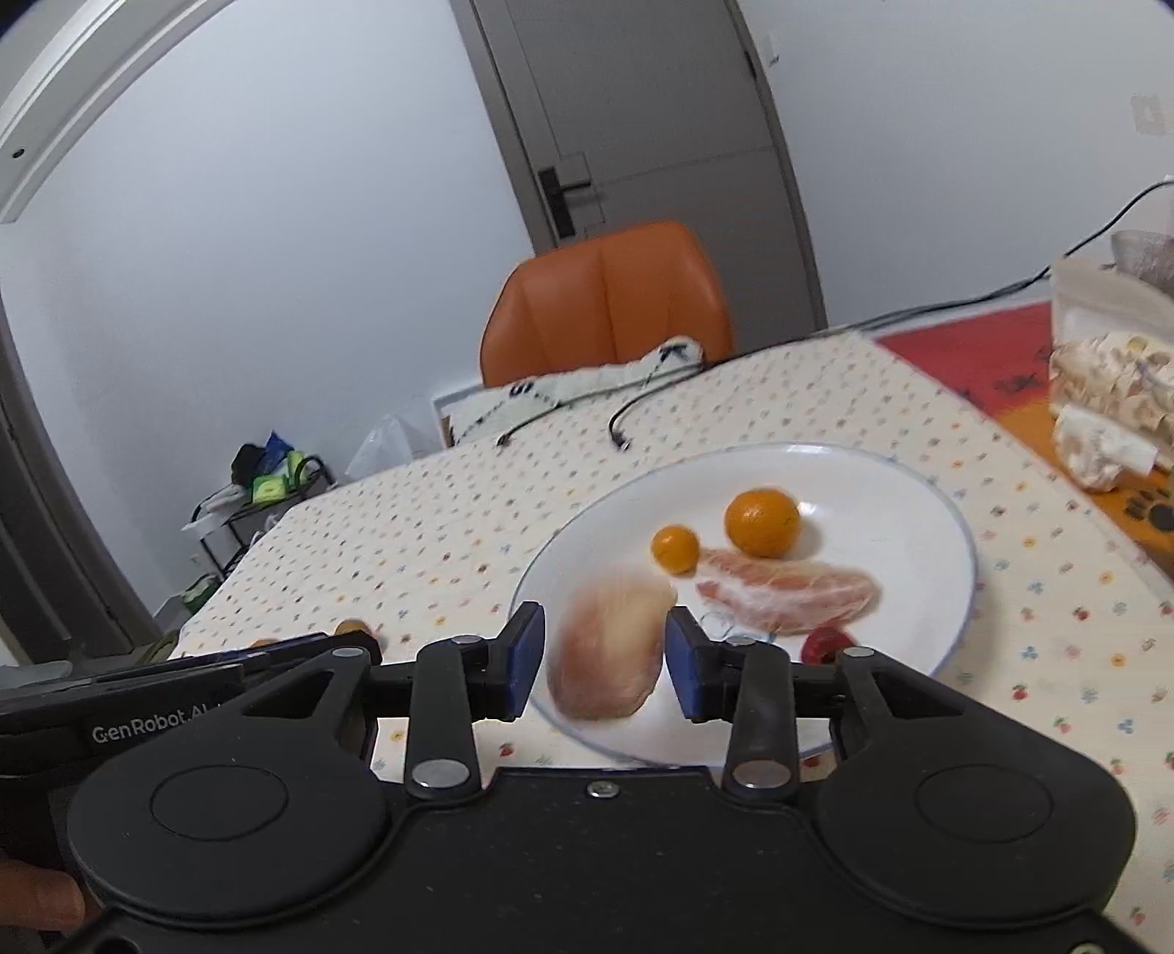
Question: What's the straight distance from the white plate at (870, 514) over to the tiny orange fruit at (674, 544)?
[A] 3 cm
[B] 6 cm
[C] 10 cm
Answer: C

